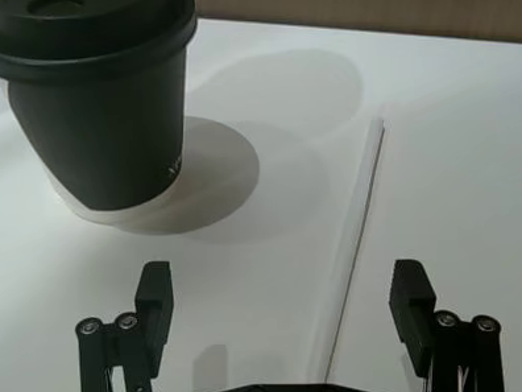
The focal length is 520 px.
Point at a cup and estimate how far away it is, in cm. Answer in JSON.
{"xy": [83, 21], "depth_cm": 17.7}
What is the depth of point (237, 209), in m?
0.263
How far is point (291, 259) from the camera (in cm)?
24.1
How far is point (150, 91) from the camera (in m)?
0.204
